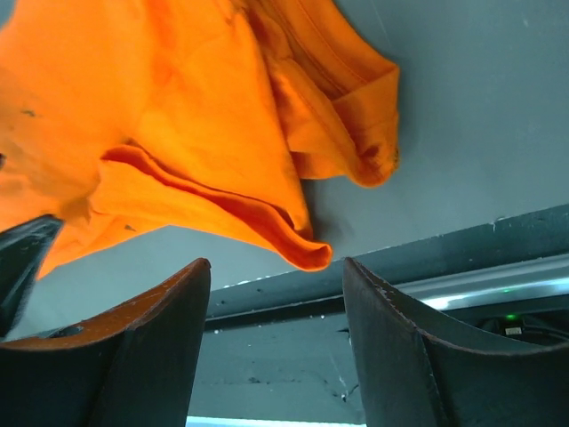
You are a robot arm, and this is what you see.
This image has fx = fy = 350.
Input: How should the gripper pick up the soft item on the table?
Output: Pinch a raised fold gently and lift slowly so it doesn't snag.
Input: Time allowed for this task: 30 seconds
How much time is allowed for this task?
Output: 30 seconds
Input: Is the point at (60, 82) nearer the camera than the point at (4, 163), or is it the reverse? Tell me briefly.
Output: The point at (60, 82) is closer to the camera.
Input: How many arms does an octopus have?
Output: An octopus has eight arms.
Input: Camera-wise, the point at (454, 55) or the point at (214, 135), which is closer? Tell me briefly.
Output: The point at (454, 55), I think.
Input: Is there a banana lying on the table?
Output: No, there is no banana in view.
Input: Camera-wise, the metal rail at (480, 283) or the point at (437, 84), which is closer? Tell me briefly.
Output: Going with the point at (437, 84).
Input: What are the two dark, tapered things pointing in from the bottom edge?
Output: The gripper's fingers
